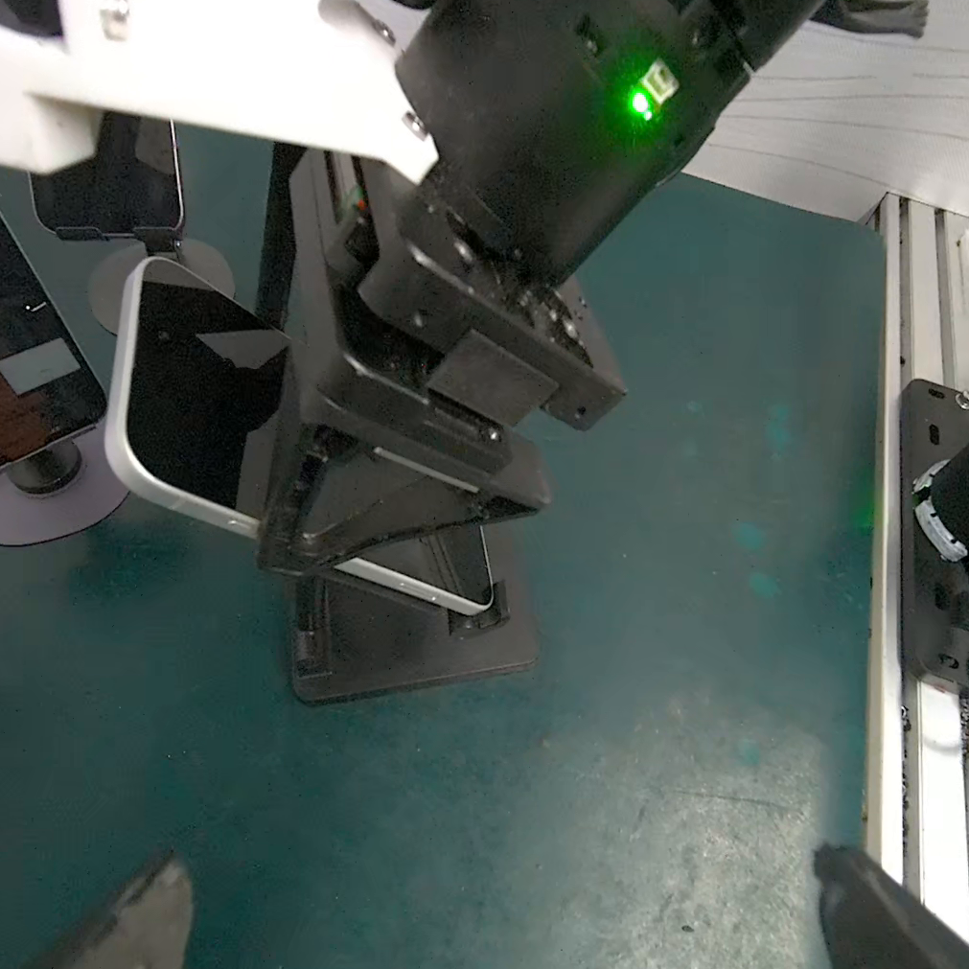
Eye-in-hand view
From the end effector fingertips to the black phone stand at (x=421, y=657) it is 8.3 inches.
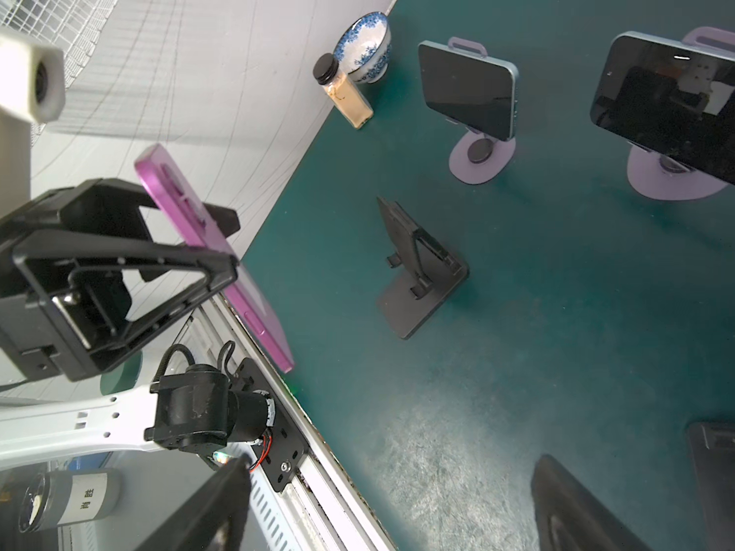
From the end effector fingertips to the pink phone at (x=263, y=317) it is 5.6 inches.
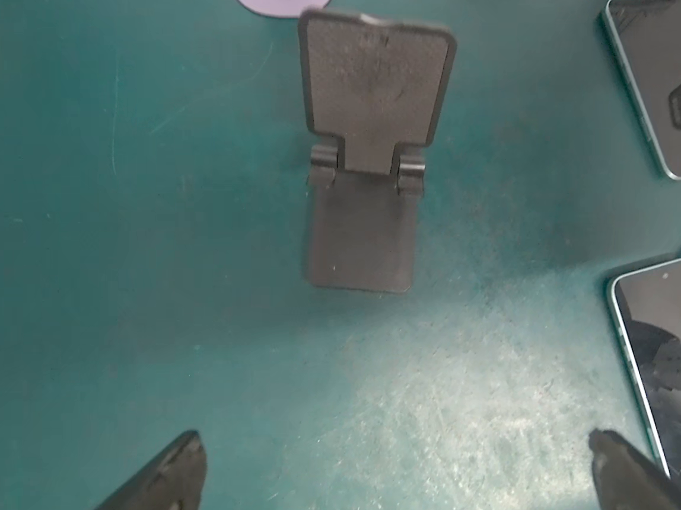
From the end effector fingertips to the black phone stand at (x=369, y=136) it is 6.3 inches.
